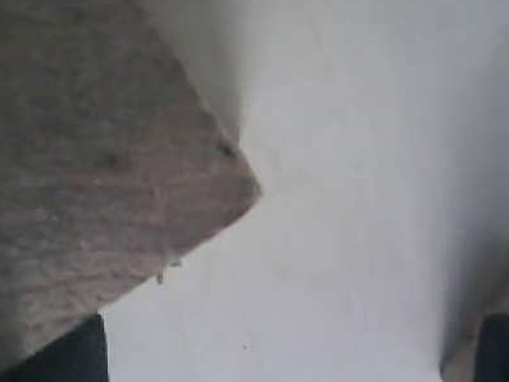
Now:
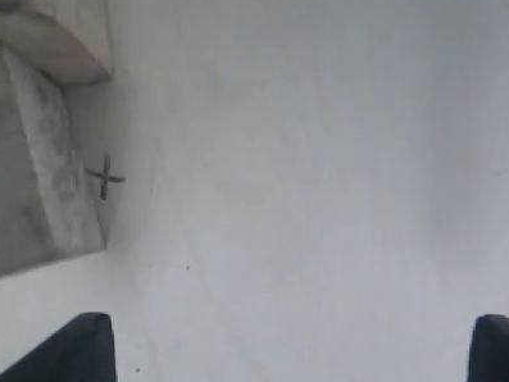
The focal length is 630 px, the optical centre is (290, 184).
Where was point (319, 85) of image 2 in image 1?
[384, 169]
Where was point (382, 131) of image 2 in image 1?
[442, 216]
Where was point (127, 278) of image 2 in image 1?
[185, 358]
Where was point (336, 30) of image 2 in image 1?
[406, 112]
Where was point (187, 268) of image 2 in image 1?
[244, 347]
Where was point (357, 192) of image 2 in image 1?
[411, 275]
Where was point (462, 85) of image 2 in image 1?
out of view
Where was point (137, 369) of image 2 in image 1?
out of view
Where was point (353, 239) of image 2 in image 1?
[404, 318]
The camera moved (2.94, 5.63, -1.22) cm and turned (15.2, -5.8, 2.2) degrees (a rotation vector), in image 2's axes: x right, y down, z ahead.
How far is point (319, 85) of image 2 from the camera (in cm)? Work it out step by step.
Same point in image 1: (384, 169)
Lens distortion: small
Without the rotation = (384, 169) rotated by (-15.2, 5.8, -2.2) degrees = (457, 336)
Disparity in y = 336 - 85 = 251 px
Pixels from centre = 336 - 184 = 152 px
Depth = (focal length * move down - pixels from centre * move ahead) / disparity = (630 * 5.63 - 152 * (-1.22)) / 251 = (3546.9 - (-185.44)) / 251 = 3732.34 / 251 = 14.9 cm
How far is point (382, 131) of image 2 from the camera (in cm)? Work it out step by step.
Same point in image 1: (442, 216)
Lens distortion: small
Without the rotation = (442, 216) rotated by (-15.2, 5.8, -2.2) degrees = (526, 386)
Disparity in y = 386 - 131 = 255 px
Pixels from centre = 386 - 184 = 202 px
Depth = (focal length * move down - pixels from centre * move ahead) / disparity = (630 * 5.63 - 202 * (-1.22)) / 255 = (3546.9 - (-246.44)) / 255 = 3793.34 / 255 = 14.9 cm
